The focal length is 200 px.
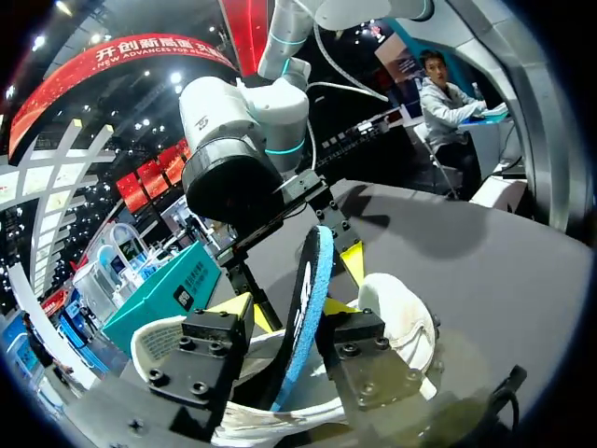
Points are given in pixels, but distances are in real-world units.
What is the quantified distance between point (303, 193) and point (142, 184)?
635.9 cm

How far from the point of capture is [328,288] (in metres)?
0.298

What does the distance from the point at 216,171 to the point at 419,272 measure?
25.6 cm

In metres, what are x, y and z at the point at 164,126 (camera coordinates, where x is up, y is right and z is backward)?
(2.821, -3.691, -4.436)

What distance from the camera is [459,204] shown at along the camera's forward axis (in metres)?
0.254

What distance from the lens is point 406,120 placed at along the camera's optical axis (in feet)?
13.730

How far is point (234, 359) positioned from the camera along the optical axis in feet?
0.225

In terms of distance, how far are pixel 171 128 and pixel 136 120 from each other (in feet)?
3.812

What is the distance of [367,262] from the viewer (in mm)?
299

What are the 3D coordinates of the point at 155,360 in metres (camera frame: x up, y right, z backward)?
(-0.087, -0.085, -0.079)

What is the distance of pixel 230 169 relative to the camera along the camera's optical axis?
13.2cm

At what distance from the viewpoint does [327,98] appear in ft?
7.207

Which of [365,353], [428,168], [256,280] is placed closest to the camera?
[365,353]

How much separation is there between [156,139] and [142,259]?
11.418 feet

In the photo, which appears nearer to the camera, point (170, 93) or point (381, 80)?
point (170, 93)

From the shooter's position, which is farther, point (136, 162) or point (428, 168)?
point (136, 162)

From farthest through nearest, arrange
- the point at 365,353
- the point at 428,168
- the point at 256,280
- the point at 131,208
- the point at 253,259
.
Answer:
the point at 131,208 > the point at 428,168 > the point at 253,259 > the point at 256,280 > the point at 365,353

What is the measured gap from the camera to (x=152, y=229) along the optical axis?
15.451ft

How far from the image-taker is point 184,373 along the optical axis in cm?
4.7

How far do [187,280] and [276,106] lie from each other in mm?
462

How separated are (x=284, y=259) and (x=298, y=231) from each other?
14.6 cm

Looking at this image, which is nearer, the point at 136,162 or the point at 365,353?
the point at 365,353

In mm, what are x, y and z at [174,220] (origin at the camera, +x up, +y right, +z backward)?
(51, -3323, -5006)
